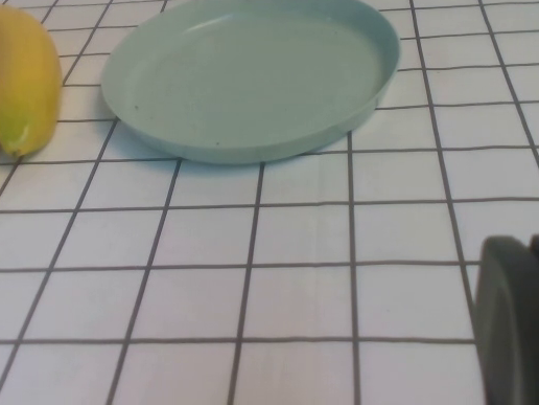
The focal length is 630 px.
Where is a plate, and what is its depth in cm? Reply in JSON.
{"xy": [251, 74], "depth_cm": 41.7}
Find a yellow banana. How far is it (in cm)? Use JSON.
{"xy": [2, 34], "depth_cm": 39.9}
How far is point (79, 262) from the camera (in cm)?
30.9
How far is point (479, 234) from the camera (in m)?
0.301
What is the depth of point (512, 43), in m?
0.428
